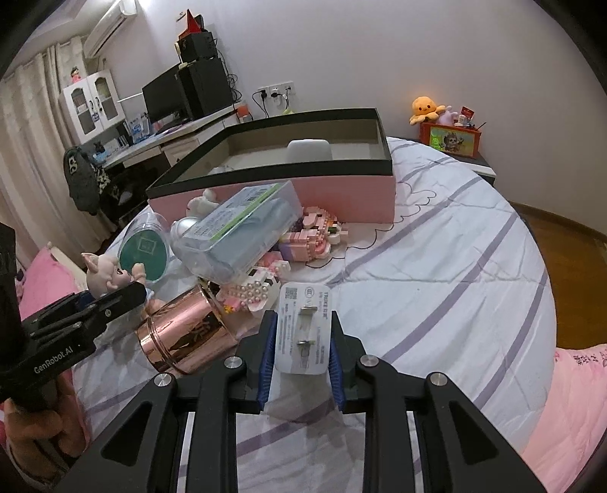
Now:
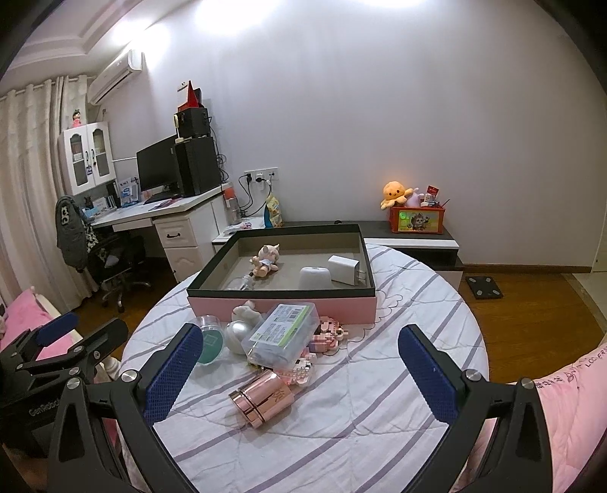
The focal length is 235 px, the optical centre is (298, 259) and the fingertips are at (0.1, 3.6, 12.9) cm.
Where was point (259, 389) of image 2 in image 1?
[175, 318]
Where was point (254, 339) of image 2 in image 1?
[188, 235]
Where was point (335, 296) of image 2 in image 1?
[330, 173]
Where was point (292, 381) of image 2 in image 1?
[241, 306]
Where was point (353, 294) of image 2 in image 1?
[358, 170]
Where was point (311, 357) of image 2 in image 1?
[280, 267]
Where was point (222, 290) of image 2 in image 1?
[179, 181]
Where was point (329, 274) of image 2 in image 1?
[327, 147]
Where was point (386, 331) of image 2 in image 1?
[411, 237]
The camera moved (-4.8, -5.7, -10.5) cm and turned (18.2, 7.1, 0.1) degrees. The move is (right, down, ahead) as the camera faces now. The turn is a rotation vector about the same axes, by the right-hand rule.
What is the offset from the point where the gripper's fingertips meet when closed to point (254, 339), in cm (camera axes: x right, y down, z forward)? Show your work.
Same point in image 1: (188, 235)
Lens distortion: small
Corrected for the turn = (188, 235) rotated by (-18.2, -7.1, -0.1) degrees = (147, 312)
Disparity in x = 147 - 254 = -107 px
Pixels from centre = 147 - 298 = -151 px
Depth = (focal length × move right - pixels from centre × move ahead) / disparity = (235 × (-4.8) - (-151) × (-10.5)) / (-107) = (-1128 - 1585.5) / (-107) = -2713.5 / (-107) = 25.4 cm
Right of the camera ≈ -5.1 cm
Down from the camera ≈ 9.1 cm
From the fingertips = (right, down, depth) - fingertips = (-5.1, 9.1, 25.4) - (0.1, 3.6, 12.9) = (-5.2, 5.5, 12.5) cm
Would closing now pinch that exact spot? no
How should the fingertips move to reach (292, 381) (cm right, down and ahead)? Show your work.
Same point in image 1: (241, 306)
Lens distortion: significant, but it mostly cancels in the depth
Corrected for the turn = (241, 306) rotated by (-18.2, -7.1, -0.1) degrees = (199, 396)
Disparity in x = 199 - 292 = -93 px
Pixels from centre = 199 - 298 = -99 px
Depth = (focal length × move right - pixels from centre × move ahead) / disparity = (235 × (-4.8) - (-99) × (-10.5)) / (-93) = (-1128 - 1039.5) / (-93) = -2167.5 / (-93) = 23.3 cm
Right of the camera ≈ -0.7 cm
Down from the camera ≈ 13.3 cm
From the fingertips = (right, down, depth) - fingertips = (-0.7, 13.3, 23.3) - (0.1, 3.6, 12.9) = (-0.8, 9.7, 10.4) cm
Would closing now pinch that exact spot? no
